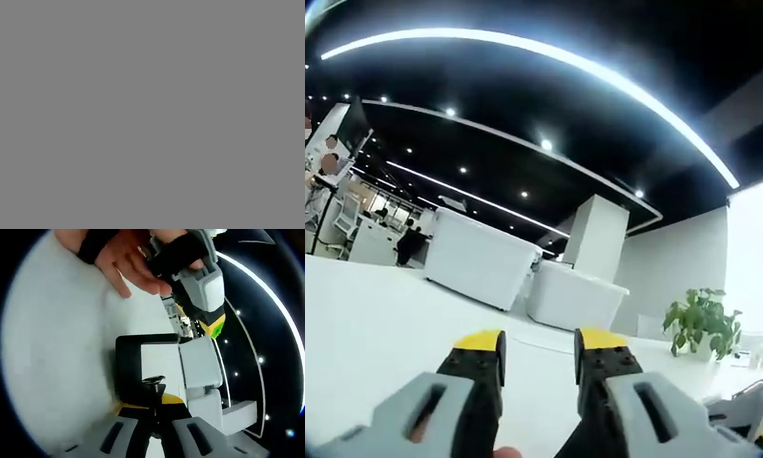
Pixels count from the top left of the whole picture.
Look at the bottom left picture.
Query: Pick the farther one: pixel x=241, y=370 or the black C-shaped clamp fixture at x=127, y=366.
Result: pixel x=241, y=370
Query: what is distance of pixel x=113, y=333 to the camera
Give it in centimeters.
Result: approx. 10.1 cm
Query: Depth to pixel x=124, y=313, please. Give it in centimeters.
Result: approx. 13.1 cm
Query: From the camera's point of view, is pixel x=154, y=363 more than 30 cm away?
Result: no
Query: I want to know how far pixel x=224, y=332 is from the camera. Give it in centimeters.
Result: approx. 366.3 cm
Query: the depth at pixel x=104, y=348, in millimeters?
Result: approx. 84 mm
